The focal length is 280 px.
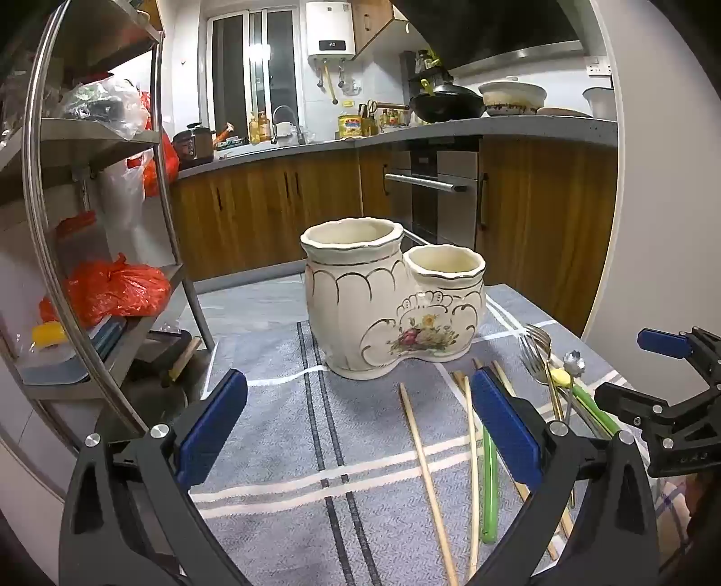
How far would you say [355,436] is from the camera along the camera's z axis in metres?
0.198

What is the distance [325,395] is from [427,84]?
1082 millimetres

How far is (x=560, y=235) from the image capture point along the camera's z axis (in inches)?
16.54

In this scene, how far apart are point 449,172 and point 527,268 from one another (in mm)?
373

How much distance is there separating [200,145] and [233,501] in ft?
5.855

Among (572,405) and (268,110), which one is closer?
(572,405)

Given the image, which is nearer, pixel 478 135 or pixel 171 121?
pixel 478 135

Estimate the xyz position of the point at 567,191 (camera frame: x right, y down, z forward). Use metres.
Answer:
(0.386, -0.192, 0.374)

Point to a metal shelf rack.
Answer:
[90, 149]

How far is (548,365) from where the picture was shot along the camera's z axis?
236 millimetres

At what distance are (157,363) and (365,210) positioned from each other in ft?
4.401

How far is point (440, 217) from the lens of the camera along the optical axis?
0.845m

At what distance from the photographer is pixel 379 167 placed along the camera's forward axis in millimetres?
1234

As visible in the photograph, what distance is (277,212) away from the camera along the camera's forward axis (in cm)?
151.2

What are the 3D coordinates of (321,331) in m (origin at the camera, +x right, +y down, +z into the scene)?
(-0.029, 0.029, 0.229)

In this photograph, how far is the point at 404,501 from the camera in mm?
145

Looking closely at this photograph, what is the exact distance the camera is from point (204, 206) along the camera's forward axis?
1359 mm

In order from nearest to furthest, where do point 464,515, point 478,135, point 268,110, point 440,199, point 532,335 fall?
point 464,515
point 532,335
point 478,135
point 440,199
point 268,110
